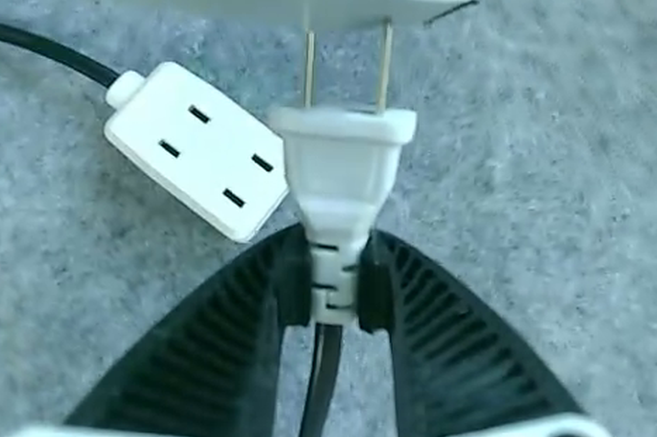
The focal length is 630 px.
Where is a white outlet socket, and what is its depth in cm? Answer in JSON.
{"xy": [200, 151], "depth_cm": 17.0}
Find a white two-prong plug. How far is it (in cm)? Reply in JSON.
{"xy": [341, 163], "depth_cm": 11.2}
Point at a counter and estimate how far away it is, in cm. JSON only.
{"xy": [649, 145], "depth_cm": 20.5}
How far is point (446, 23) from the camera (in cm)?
20.7
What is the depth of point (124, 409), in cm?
7.9
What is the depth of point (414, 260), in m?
0.116
